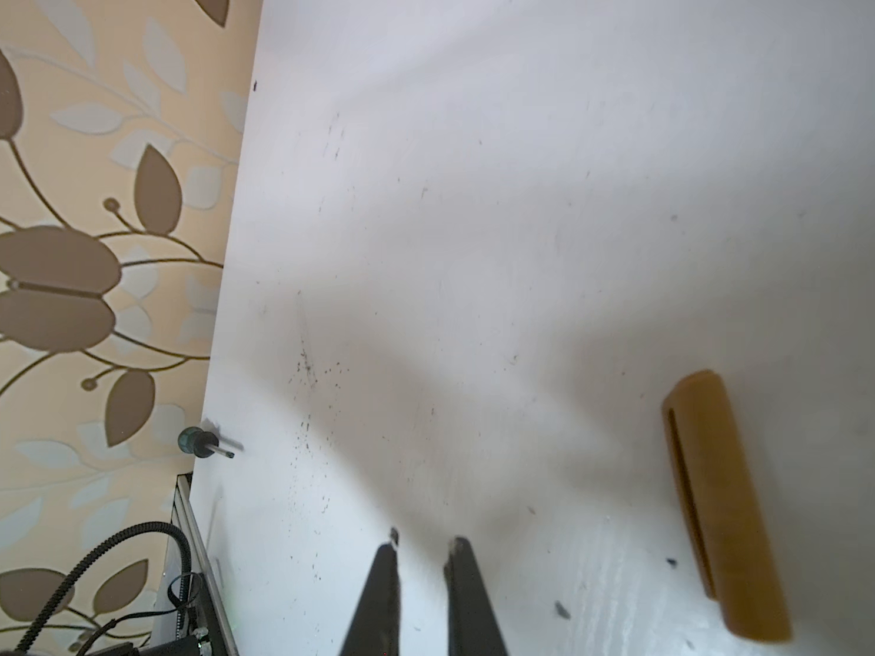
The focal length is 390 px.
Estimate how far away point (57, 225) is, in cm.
50.2
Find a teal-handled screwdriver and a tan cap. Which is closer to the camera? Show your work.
Teal-handled screwdriver: pixel (202, 442), depth ≈ 48.4 cm
Tan cap: pixel (721, 505), depth ≈ 9.8 cm
Compare the depths: 9.8 < 48.4
Closer to the camera: tan cap
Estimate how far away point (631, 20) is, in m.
0.138
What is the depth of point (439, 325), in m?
0.198
